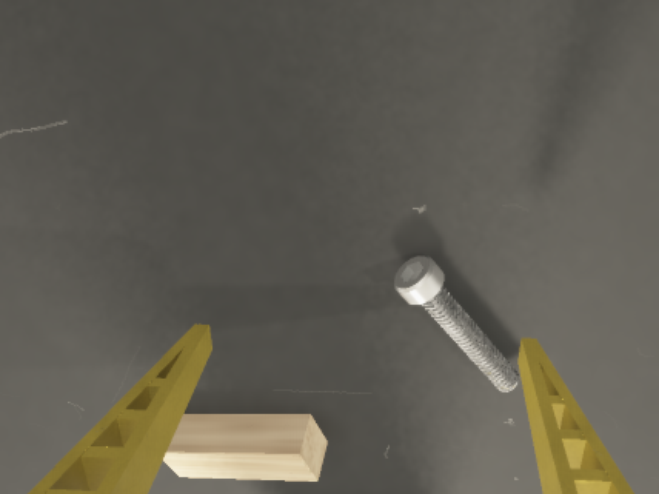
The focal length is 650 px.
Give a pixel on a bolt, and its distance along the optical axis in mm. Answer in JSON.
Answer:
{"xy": [430, 293], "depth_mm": 162}

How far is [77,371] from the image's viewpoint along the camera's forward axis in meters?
0.26

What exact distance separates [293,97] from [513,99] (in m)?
0.05

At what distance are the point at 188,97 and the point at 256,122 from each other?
0.02 meters

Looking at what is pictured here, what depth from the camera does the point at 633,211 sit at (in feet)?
0.47

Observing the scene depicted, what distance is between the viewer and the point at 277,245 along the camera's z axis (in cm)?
17.9

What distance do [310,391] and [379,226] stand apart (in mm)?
88

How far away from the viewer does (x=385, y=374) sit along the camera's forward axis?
0.21m

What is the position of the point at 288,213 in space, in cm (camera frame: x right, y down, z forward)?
(-1.0, -0.9, 17.0)

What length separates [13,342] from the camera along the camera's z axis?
24.8cm

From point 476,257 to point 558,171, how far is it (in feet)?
0.11

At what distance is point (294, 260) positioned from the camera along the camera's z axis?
0.18 m

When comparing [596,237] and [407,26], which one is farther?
[596,237]

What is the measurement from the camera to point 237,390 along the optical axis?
0.24 meters

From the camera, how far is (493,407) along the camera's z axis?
21.3 cm

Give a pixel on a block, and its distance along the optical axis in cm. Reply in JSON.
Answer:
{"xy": [247, 447], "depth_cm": 24.0}

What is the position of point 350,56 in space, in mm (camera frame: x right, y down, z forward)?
(4, -39, 133)

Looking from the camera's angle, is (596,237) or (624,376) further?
(624,376)

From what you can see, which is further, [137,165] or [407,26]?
[137,165]
